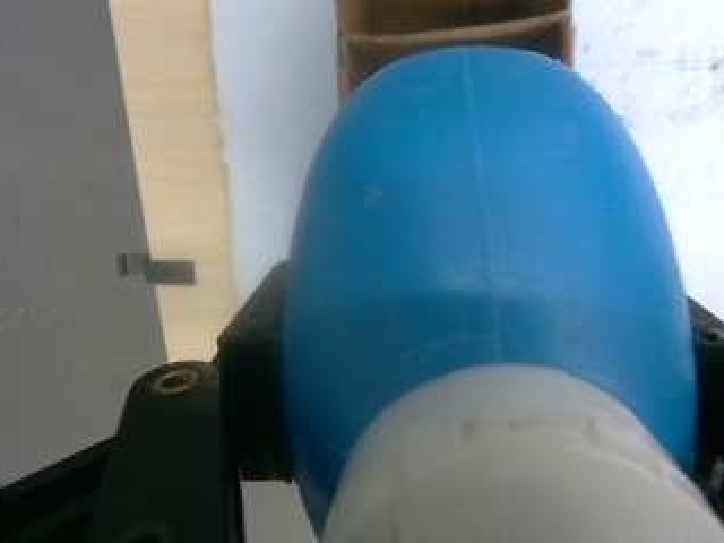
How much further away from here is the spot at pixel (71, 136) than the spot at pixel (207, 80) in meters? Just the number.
0.708
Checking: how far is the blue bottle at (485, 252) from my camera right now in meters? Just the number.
0.065
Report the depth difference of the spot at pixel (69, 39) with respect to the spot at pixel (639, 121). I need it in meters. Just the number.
0.715
